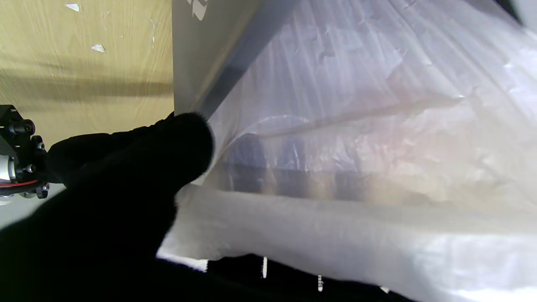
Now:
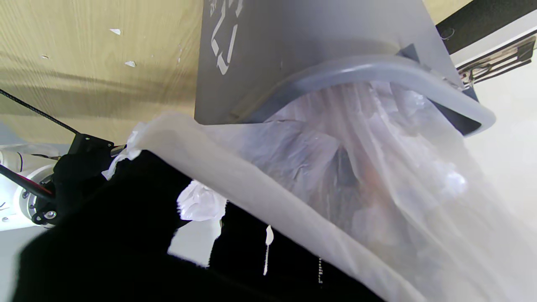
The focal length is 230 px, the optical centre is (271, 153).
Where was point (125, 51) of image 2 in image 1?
[89, 33]
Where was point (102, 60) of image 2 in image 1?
[64, 46]
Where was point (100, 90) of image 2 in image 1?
[68, 83]
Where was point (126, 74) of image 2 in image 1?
[96, 61]
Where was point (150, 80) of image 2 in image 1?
[124, 67]
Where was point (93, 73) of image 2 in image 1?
[56, 63]
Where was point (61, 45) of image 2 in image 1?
[12, 29]
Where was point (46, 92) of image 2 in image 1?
[7, 90]
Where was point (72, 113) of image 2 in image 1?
[42, 114]
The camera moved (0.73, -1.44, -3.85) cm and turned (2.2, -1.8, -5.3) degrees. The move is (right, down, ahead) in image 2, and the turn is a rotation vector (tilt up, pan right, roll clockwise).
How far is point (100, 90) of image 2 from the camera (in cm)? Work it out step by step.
In image 1: (68, 83)
Lens distortion: small
Without the rotation = (68, 83) rotated by (-2.2, 1.8, 5.3) degrees = (89, 77)
Disparity in y = 77 - 90 = -13 px
Pixels from centre = 77 - 153 = -76 px
Depth = (focal length * move down - pixels from centre * move ahead) / disparity = (230 * (-1.44) - (-76) * (-3.85)) / (-13) = (-331.2 - 292.6) / (-13) = -623.8 / (-13) = 48.0 cm
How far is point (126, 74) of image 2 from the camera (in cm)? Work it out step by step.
In image 1: (96, 61)
Lens distortion: small
Without the rotation = (96, 61) rotated by (-2.2, 1.8, 5.3) degrees = (118, 58)
Disparity in y = 58 - 74 = -16 px
Pixels from centre = 58 - 153 = -95 px
Depth = (focal length * move down - pixels from centre * move ahead) / disparity = (230 * (-1.44) - (-95) * (-3.85)) / (-16) = (-331.2 - 365.75) / (-16) = -696.95 / (-16) = 43.6 cm
